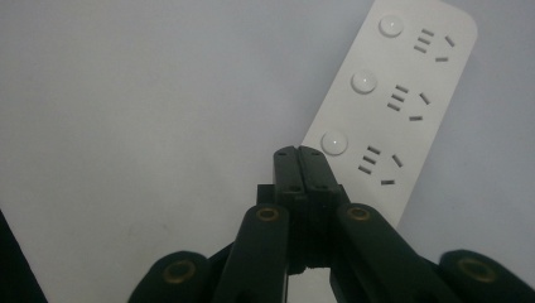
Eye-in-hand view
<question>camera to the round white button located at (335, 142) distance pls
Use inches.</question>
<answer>6.2 in</answer>
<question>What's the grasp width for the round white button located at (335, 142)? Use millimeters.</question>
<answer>15 mm</answer>
